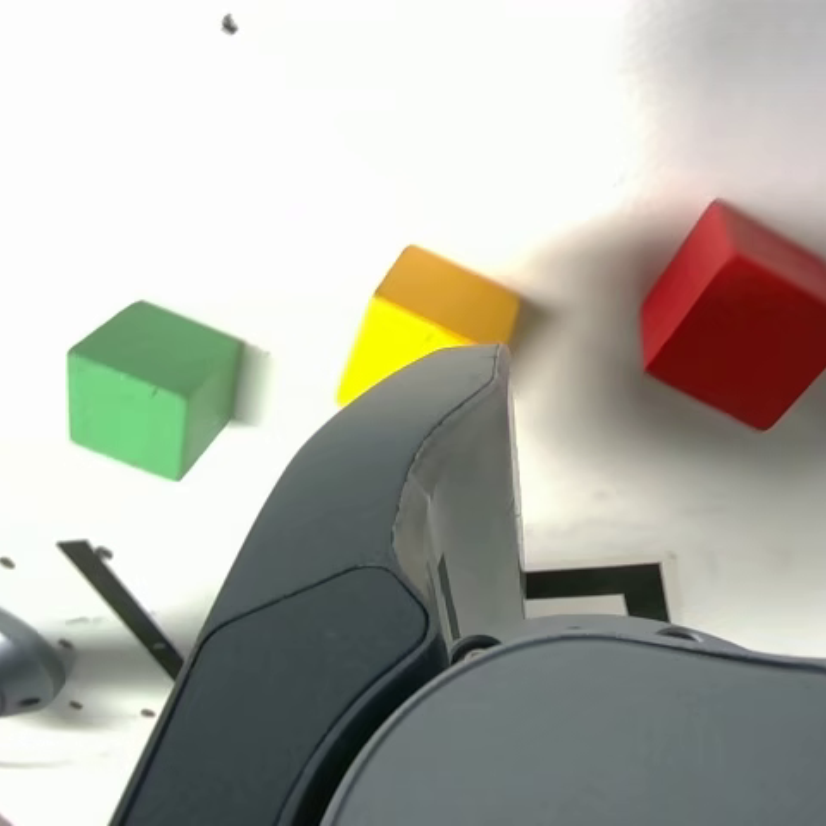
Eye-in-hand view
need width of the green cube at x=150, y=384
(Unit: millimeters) That'd be about 60 mm.
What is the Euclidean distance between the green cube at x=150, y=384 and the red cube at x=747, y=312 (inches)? roughly 7.0 in
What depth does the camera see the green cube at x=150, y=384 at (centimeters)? It's 21.0 cm away.
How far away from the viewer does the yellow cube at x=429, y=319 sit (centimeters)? 18.4 cm or so.
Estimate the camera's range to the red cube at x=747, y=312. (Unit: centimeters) Close to 16.8 cm.
